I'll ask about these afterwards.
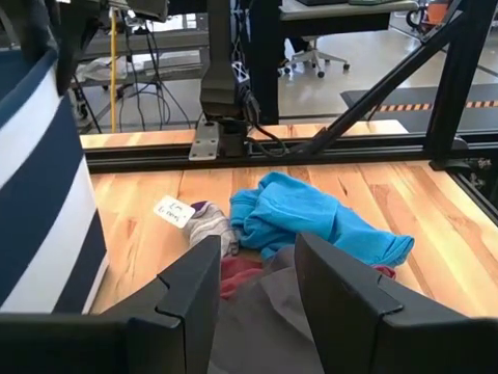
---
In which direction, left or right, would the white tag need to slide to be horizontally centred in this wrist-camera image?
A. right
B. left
A
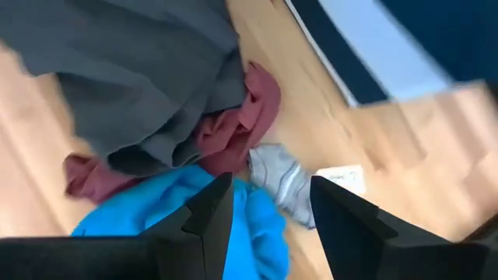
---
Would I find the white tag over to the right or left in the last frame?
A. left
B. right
B
